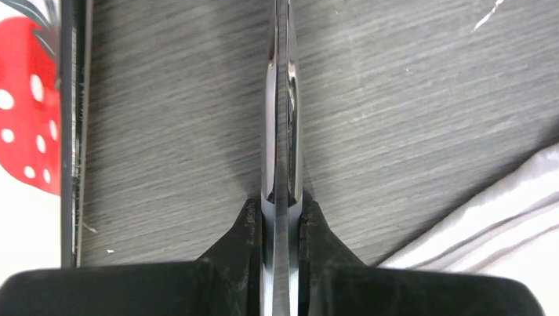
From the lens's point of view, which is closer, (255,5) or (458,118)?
(255,5)

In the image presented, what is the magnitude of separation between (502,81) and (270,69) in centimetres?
8.4

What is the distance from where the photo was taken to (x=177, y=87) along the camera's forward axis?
12.3cm

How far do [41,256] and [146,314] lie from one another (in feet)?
0.542

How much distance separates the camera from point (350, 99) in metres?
0.125

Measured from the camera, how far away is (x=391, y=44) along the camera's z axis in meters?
0.115

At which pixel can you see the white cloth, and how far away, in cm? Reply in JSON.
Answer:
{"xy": [549, 211], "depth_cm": 13.7}

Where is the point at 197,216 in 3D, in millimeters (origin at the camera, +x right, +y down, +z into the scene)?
(-37, 26, 154)

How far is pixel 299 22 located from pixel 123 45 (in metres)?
0.060

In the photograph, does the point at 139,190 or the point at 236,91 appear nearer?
the point at 236,91

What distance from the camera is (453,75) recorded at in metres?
0.121

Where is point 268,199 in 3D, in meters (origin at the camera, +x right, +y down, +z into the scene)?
(-0.004, 0.016, 0.128)

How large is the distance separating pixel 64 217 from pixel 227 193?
6.4cm

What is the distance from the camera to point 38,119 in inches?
4.82

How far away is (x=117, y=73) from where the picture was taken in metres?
0.120

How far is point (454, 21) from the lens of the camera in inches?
4.38

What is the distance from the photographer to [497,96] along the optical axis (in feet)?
0.409
